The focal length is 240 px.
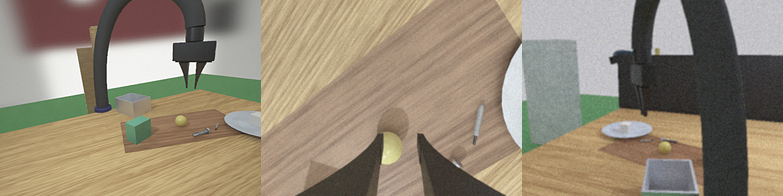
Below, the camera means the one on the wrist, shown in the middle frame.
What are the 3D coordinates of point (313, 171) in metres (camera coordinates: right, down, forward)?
(-0.111, 0.105, 0.345)

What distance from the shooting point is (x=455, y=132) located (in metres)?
0.310

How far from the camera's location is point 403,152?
0.324m

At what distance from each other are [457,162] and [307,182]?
0.706ft

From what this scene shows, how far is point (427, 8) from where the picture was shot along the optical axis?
0.272 metres

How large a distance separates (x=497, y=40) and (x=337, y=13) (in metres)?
0.192

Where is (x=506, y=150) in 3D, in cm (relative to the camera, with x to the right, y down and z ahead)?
(15.1, 6.9, 31.0)

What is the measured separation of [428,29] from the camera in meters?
0.278

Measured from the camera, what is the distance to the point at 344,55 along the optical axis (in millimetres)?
296

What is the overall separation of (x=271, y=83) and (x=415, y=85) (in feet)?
0.614

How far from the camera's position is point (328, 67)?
0.990ft

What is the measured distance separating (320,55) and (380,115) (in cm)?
10.8

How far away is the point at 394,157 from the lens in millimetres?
287

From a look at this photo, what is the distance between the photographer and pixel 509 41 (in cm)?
27.3

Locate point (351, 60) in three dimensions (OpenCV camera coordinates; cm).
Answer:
(-5.0, -4.7, 29.7)

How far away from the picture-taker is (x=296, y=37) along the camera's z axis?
0.295 metres

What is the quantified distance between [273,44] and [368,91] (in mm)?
131
